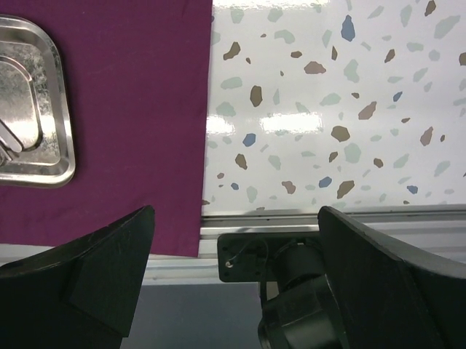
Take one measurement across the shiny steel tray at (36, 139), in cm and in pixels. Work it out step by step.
Actual size ≈ 16.1 cm
Edge pixels: (37, 26), (37, 185)
Apparent size = 185 - 26 = 159 px
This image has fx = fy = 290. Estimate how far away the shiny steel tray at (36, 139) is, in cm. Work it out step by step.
Distance = focal length * actual size / apparent size = 290 * 16.1 / 159 = 29.4 cm
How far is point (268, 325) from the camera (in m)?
0.24
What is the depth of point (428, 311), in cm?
6.4
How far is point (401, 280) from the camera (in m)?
0.07
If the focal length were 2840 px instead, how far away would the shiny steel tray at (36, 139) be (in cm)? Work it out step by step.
Distance = focal length * actual size / apparent size = 2840 * 16.1 / 159 = 287.6 cm
